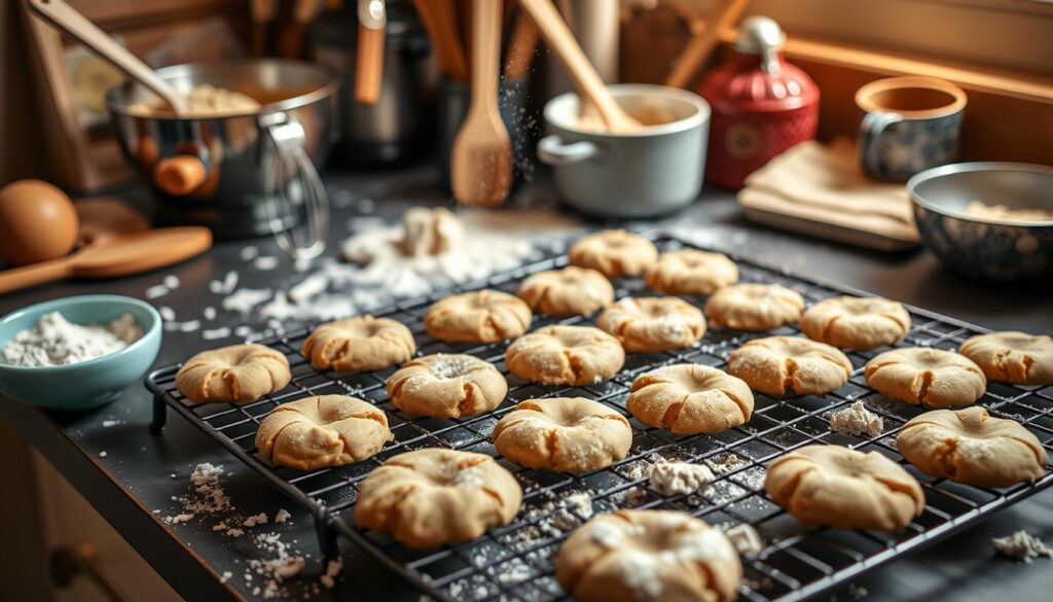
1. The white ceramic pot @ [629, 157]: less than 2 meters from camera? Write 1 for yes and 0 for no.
1
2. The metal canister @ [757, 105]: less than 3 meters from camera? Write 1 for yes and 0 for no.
1
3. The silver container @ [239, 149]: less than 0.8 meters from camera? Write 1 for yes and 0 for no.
0
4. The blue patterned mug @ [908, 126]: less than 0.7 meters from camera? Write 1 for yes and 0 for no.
0
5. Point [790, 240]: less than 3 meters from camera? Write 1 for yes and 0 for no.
1
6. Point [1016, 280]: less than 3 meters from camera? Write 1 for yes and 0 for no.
1
